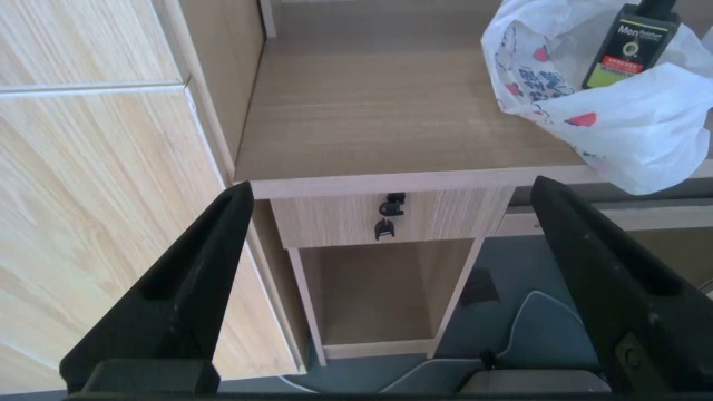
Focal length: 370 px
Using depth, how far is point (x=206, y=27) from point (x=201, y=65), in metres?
0.044 m
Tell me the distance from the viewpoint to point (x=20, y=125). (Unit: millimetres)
312 mm
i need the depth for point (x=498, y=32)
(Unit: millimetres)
476 mm
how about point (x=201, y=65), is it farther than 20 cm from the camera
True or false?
True
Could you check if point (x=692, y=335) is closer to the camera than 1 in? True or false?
False
